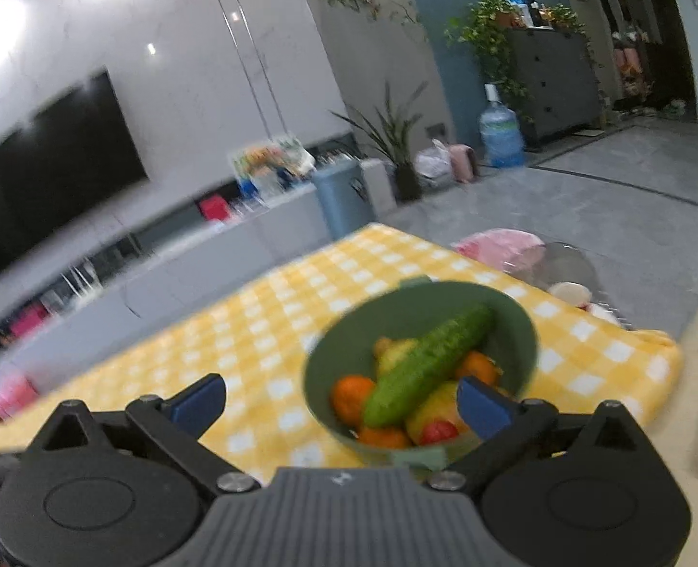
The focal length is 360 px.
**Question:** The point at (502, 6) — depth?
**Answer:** 1.86 meters.

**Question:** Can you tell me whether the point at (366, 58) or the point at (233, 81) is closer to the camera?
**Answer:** The point at (233, 81).

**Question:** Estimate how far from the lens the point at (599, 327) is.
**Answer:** 0.33 meters.

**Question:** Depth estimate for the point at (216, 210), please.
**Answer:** 1.79 meters.

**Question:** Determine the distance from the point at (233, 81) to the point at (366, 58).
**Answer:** 0.84 meters.

